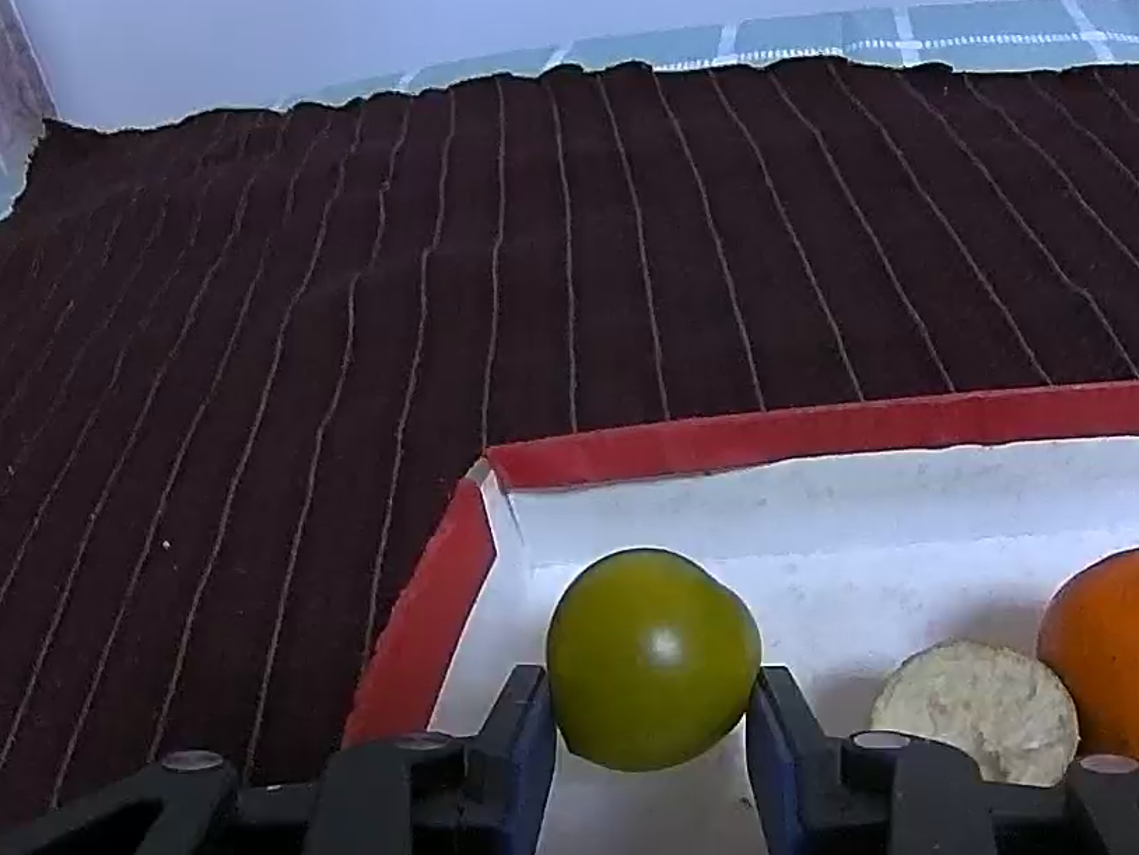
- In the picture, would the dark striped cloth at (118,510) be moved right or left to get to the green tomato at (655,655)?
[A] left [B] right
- B
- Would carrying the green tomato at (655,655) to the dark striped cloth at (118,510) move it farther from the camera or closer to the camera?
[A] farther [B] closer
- A
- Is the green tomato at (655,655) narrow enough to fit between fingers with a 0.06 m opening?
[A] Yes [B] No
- A
